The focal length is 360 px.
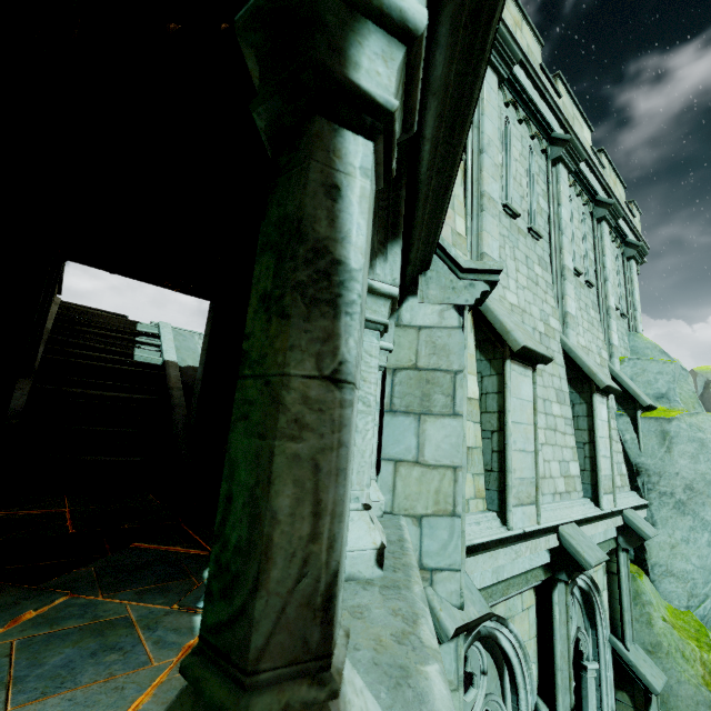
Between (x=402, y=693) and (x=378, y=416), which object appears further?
(x=378, y=416)

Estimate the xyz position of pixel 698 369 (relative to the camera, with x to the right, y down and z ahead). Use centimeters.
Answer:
(4091, 166, 4244)

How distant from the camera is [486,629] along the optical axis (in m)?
4.52

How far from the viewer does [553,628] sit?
4969 mm

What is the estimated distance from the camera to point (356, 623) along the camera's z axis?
4.24ft

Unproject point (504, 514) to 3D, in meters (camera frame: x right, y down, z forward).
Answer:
(1.84, 1.96, 4.37)

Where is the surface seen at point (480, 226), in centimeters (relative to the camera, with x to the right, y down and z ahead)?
(202, -209, 575)

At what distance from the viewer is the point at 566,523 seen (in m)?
5.29

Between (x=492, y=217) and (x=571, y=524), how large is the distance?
4998mm

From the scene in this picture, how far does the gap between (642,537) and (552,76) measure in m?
11.2

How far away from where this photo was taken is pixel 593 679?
6.74 metres

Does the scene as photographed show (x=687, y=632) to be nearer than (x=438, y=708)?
No

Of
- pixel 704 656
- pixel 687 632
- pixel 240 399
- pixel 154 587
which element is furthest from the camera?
pixel 687 632

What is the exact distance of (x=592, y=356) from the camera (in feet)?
28.8

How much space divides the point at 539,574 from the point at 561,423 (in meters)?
2.84

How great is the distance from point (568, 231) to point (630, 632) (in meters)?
8.45

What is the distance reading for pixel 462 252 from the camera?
216 inches

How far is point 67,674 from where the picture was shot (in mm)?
1786

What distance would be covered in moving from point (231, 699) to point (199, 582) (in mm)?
3047

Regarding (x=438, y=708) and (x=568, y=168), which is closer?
(x=438, y=708)

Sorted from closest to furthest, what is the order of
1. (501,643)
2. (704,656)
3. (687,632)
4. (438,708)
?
(438,708) < (501,643) < (704,656) < (687,632)

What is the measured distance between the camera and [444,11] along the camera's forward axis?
1242 mm

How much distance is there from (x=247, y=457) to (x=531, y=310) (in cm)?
724
